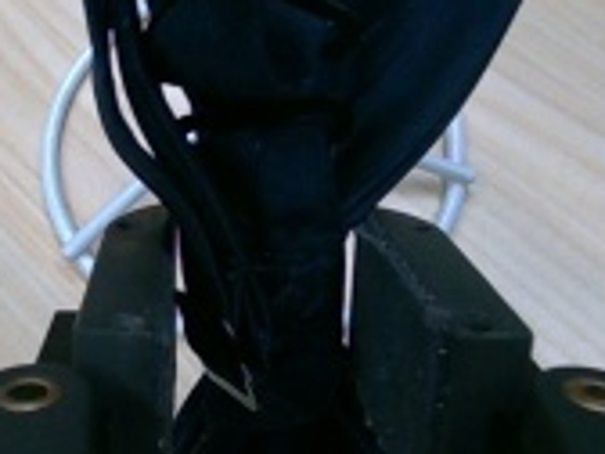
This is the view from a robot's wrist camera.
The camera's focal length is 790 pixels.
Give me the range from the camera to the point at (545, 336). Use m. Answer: 0.23 m.
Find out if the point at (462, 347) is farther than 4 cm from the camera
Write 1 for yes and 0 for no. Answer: 1
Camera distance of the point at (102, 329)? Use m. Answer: 0.07 m.
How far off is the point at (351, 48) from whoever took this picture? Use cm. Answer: 10 cm.
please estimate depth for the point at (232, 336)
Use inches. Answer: 4 in.
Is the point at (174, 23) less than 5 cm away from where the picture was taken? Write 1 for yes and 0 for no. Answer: 0
